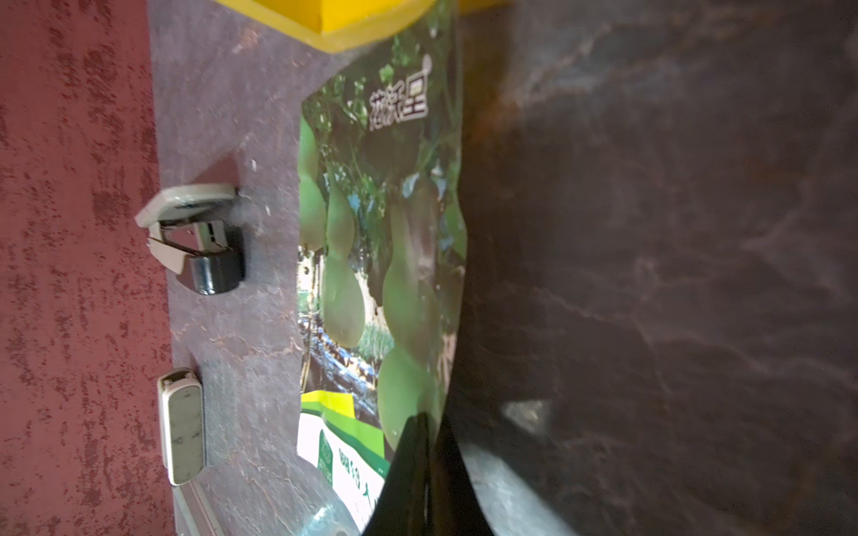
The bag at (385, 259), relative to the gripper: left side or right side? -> left
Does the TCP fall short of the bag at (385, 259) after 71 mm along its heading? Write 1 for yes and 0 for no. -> 0
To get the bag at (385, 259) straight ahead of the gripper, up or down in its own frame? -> up
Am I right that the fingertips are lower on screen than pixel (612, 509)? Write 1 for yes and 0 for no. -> 0
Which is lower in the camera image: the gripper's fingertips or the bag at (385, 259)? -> the gripper's fingertips
